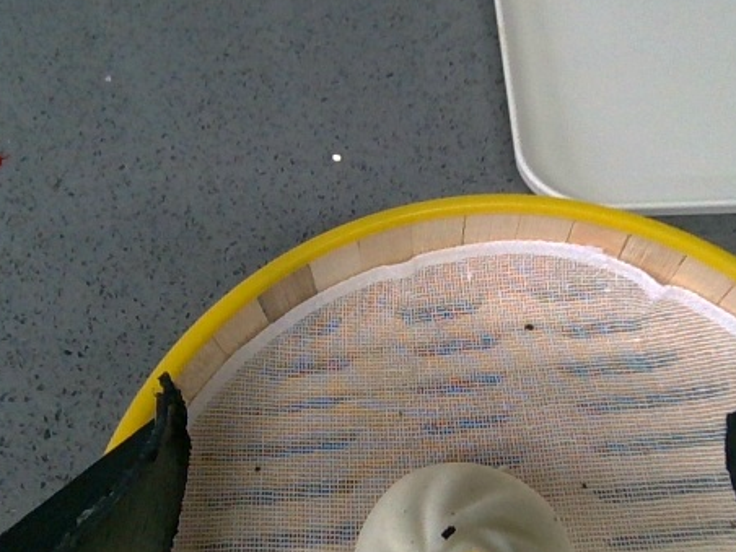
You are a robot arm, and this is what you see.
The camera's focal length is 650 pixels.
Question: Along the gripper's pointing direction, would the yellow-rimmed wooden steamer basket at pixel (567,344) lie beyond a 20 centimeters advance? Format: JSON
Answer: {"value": false}

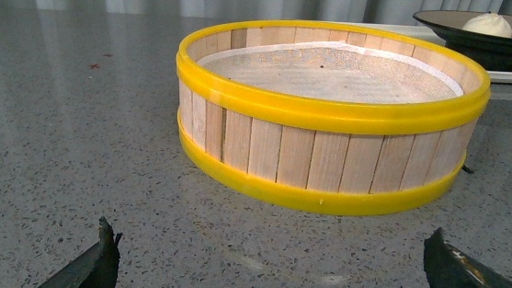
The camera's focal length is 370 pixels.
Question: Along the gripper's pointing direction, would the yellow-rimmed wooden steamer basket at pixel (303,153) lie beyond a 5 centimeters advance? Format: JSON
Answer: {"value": true}

